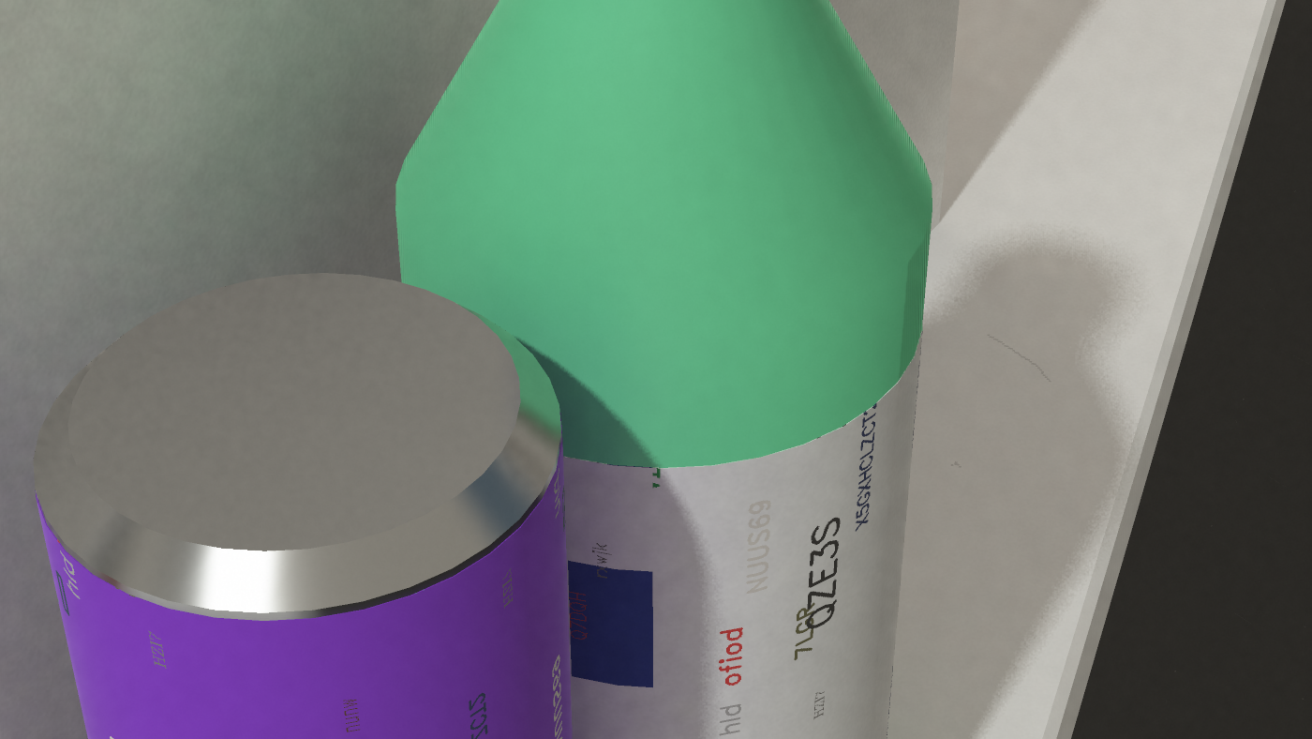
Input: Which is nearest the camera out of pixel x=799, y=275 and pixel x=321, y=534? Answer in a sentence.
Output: When pixel x=799, y=275 and pixel x=321, y=534 are compared by distance to the camera, the closer is pixel x=321, y=534.
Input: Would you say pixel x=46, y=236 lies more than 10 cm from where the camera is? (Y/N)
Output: Y.
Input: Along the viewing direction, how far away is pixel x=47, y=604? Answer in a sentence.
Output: Relative to the camera, pixel x=47, y=604 sits at a depth of 28.6 cm.
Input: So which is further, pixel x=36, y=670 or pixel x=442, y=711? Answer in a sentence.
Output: When pixel x=36, y=670 and pixel x=442, y=711 are compared by camera distance, the farther is pixel x=36, y=670.
